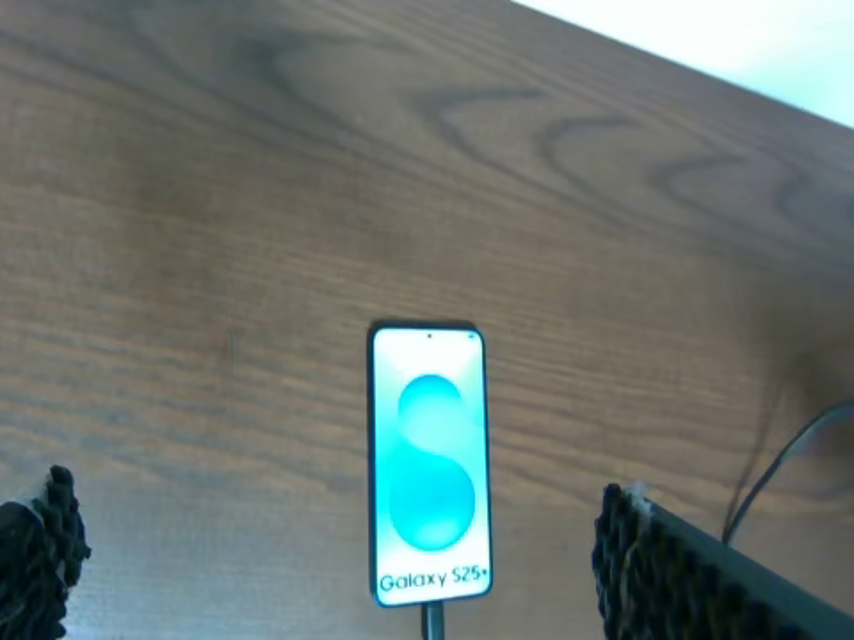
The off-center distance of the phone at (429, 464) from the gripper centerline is 4.9 centimetres to the right.
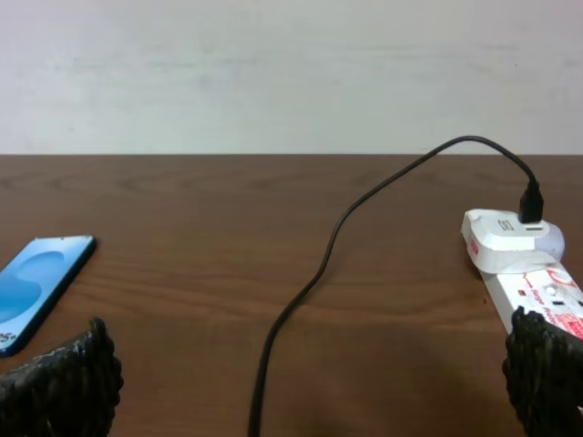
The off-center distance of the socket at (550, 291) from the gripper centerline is 18.8 centimetres to the right.
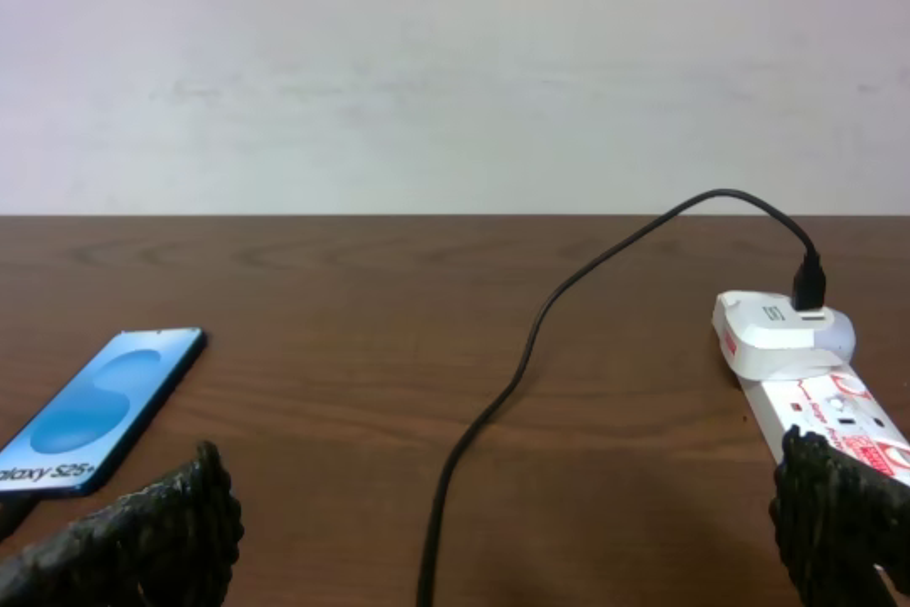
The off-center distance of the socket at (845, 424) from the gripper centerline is 18.5 centimetres to the right.
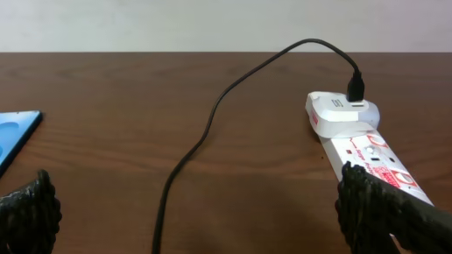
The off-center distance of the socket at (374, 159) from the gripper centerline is 18.6 centimetres to the right.
